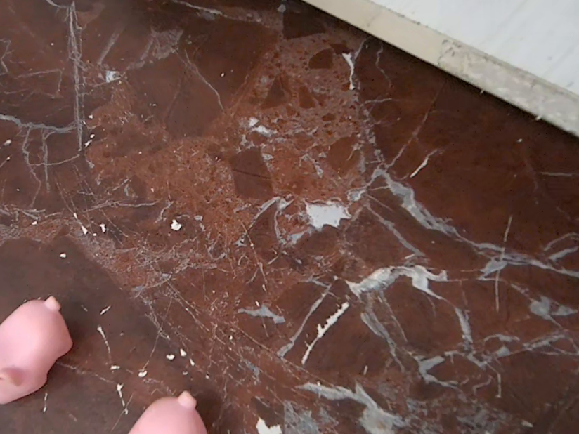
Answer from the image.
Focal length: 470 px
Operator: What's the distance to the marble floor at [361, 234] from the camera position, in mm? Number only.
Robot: 238
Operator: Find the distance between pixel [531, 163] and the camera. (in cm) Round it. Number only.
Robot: 25
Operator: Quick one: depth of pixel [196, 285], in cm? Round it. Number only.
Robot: 23
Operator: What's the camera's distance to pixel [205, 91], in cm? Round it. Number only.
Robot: 29
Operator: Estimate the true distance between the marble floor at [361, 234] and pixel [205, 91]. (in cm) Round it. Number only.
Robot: 13
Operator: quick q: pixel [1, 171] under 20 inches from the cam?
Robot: yep
